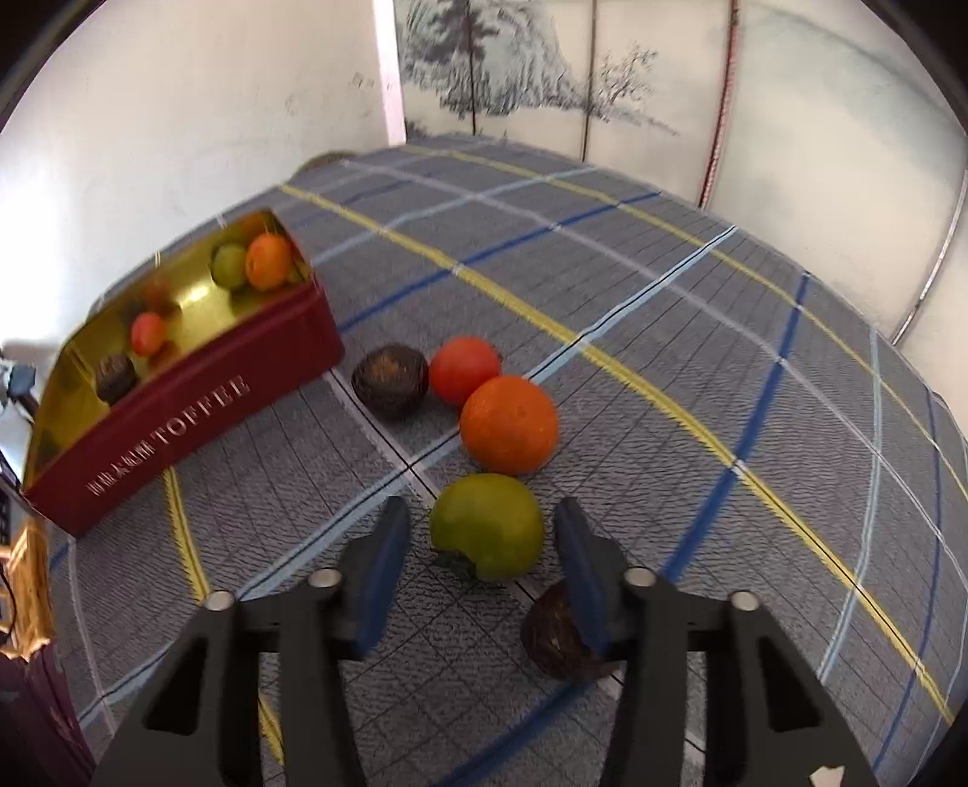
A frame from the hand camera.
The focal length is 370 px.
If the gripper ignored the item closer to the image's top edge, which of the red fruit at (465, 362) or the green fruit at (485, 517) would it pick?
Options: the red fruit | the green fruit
the green fruit
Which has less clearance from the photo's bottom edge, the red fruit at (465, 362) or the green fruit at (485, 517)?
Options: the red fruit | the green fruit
the green fruit
